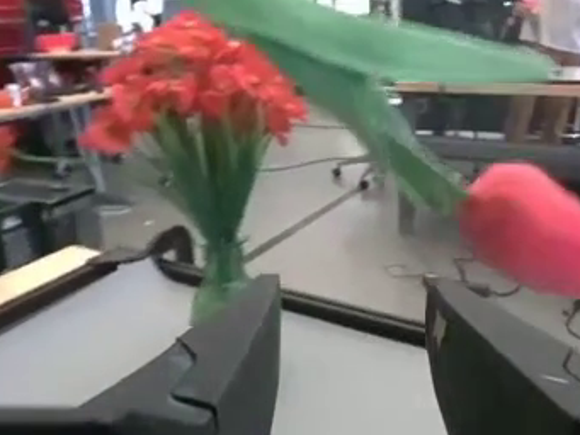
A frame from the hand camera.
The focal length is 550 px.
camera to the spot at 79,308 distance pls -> 24.9 in
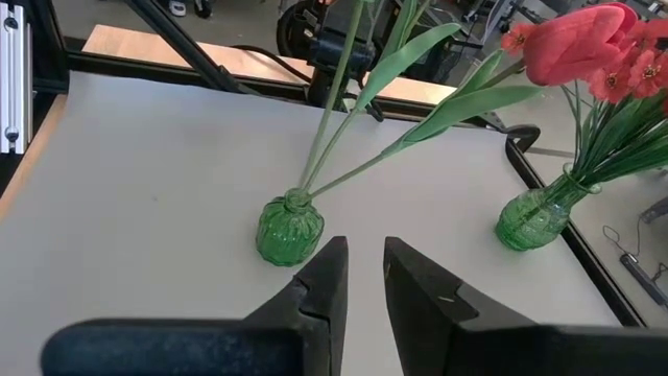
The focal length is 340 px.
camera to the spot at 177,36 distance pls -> 15.7 in
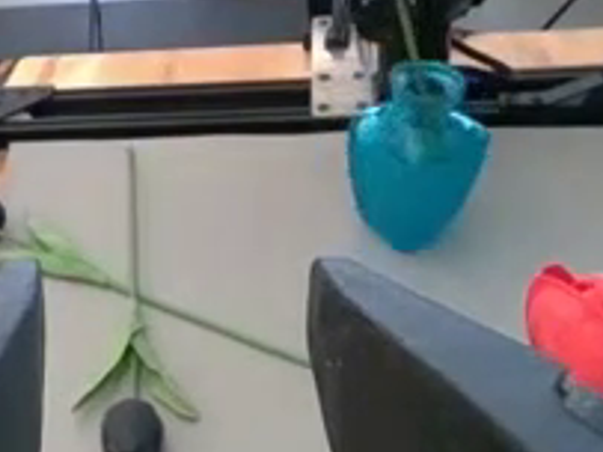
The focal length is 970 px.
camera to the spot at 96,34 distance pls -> 108.8 in
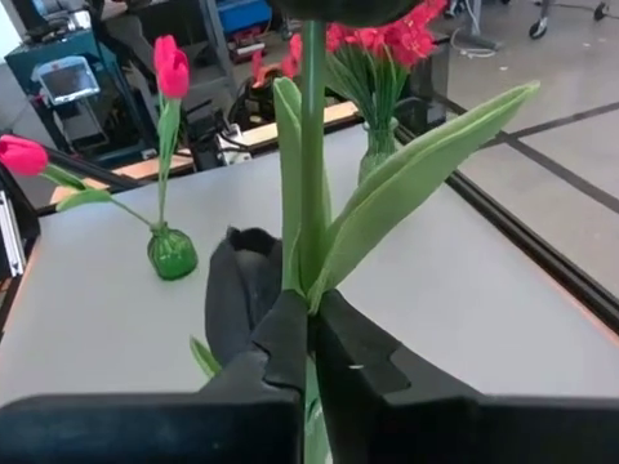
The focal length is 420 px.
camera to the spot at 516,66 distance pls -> 116.2 in
